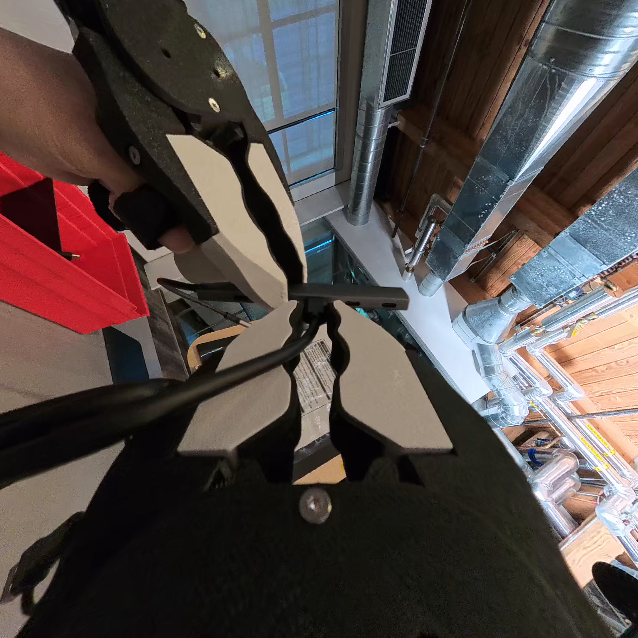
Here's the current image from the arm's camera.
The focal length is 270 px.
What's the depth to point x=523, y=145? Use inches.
~60.0 inches.
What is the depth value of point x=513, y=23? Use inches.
~73.2 inches.
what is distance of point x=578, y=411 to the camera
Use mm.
~2423 millimetres.
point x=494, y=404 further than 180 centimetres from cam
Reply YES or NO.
YES.
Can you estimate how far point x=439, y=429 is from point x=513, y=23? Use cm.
~304.6 centimetres.
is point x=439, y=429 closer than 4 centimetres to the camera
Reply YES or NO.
NO.
